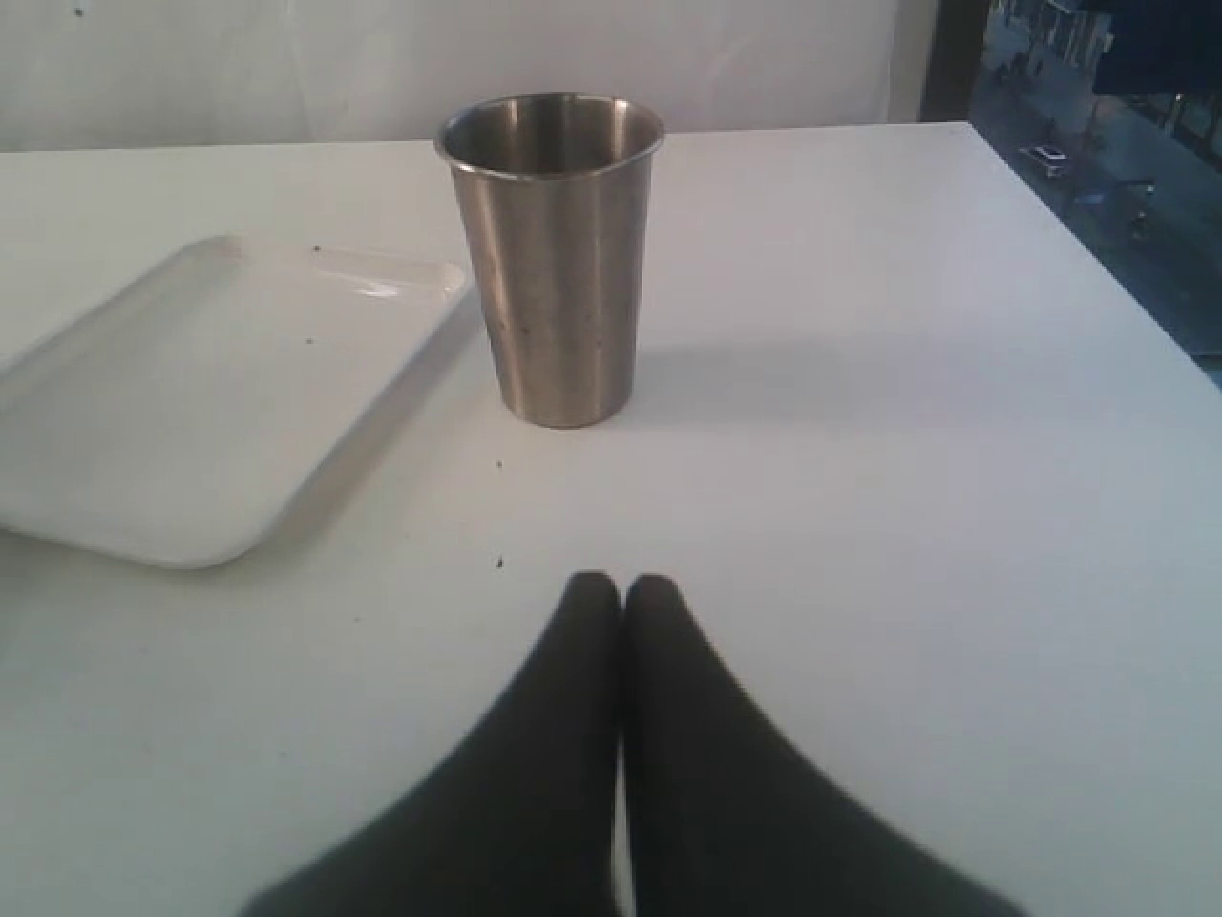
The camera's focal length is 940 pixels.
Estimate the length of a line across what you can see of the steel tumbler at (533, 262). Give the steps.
Actual size ≈ 13.6 cm
Endpoints: (515, 413), (555, 93)
Size in the image = √((555 - 515)² + (413 - 93)²) = 322 px
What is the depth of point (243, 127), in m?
0.744
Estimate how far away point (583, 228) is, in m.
0.343
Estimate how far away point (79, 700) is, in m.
0.303
